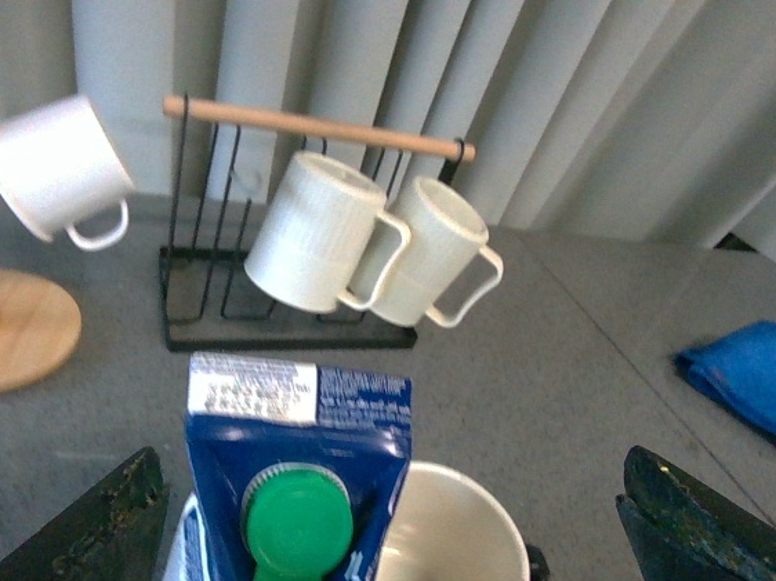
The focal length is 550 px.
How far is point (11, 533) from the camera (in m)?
0.301
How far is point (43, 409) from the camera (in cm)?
36.6
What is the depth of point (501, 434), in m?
0.473
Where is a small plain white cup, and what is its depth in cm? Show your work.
Position in the image: (50, 164)
Edges: (9, 206), (115, 149)
Size in pixels = √((115 - 9)² + (206 - 149)²) = 120 px
Actual size ≈ 6.9 cm
Distance from the camera = focal length × actual size / size in pixels = 550 × 6.9 / 120 = 31.6 cm
